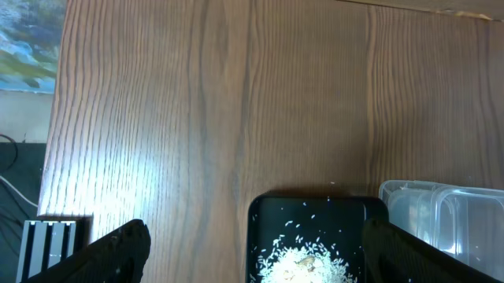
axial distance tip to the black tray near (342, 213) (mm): 217
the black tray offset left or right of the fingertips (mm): right 129
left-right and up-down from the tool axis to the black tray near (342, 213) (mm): right 129 and down 184
